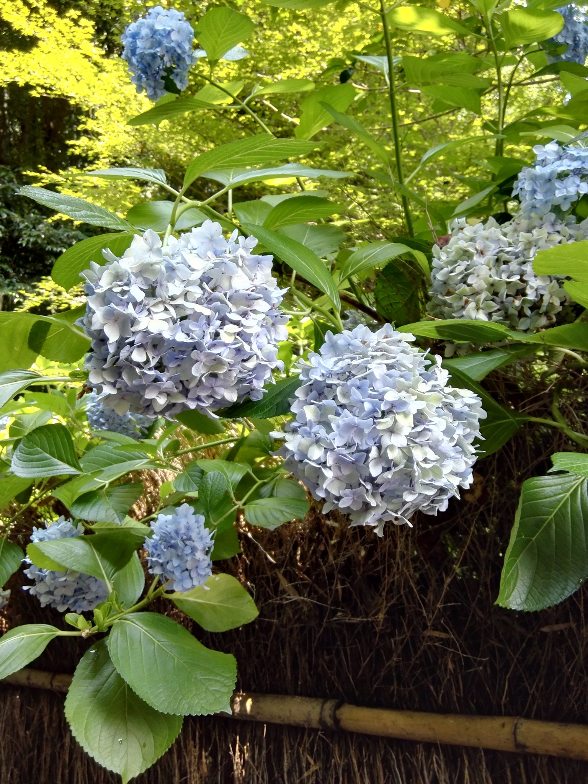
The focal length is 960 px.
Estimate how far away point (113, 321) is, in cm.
70.8
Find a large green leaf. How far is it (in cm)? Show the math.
Pixel: (270, 174)
Edge pixels: (202, 175), (348, 172)
Size in pixels = sqrt((348 - 202)^2 + (175 - 172)^2) = 146 px
Real size ≈ 12.9 cm
Depth = focal length * real size / size in pixels = 960 * 12.9 / 146 = 84.8 cm
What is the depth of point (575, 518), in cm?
80.0
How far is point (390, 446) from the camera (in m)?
0.699
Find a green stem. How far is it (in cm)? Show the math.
Pixel: (239, 103)
Edge pixels: (198, 74), (273, 134)
Size in pixels = sqrt((273 - 198)^2 + (134 - 74)^2) = 96 px
Real size ≈ 10.6 cm
Depth = focal length * real size / size in pixels = 960 * 10.6 / 96 = 106.0 cm
